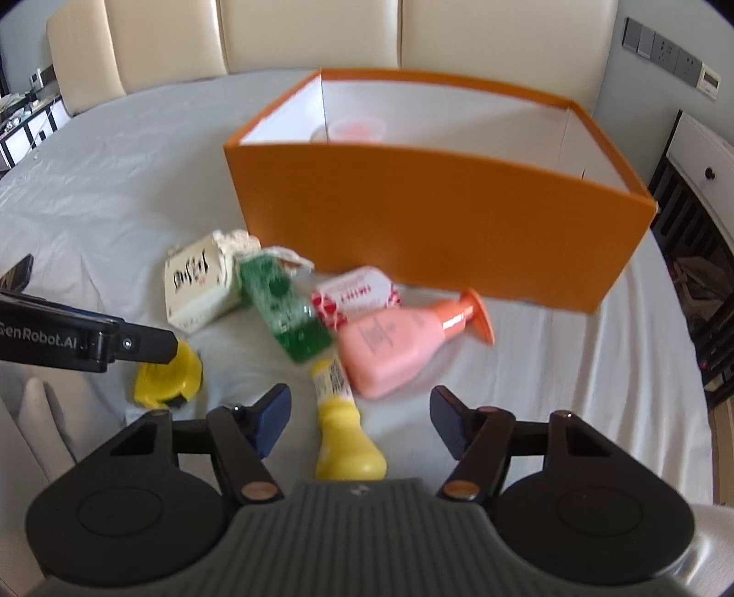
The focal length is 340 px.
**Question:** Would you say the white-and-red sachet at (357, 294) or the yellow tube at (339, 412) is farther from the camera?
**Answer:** The white-and-red sachet, I'd say.

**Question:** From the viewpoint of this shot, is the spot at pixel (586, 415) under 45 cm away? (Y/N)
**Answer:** Y.

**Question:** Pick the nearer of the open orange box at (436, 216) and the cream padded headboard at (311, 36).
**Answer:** Looks like the open orange box.

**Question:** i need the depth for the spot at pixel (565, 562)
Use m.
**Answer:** Its depth is about 0.035 m.

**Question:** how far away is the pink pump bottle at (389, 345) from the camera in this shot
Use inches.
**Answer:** I'd say 7.7 in.

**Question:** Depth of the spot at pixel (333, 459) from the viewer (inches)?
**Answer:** It's about 6.4 in away.

